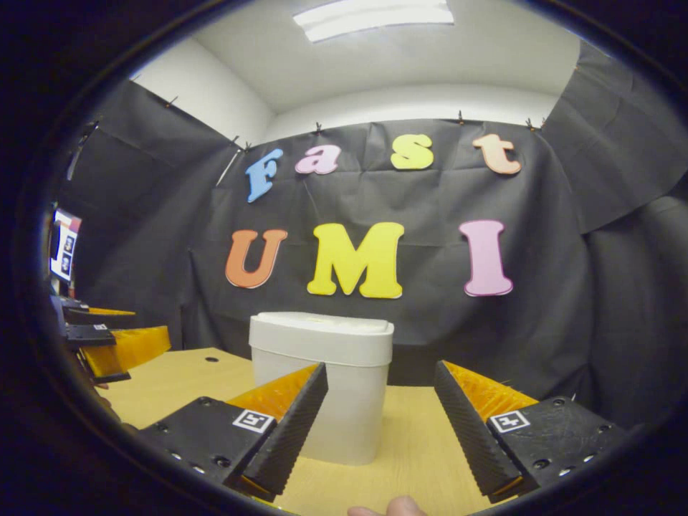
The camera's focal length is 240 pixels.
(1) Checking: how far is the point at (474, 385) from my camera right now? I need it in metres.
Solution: 0.093 metres.
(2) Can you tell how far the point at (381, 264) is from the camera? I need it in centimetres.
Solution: 77.3 centimetres.
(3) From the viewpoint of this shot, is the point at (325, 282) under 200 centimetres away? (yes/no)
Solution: Yes.
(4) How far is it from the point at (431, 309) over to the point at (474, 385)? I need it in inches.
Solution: 24.3 inches.
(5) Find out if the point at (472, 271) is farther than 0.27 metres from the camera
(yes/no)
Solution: Yes.
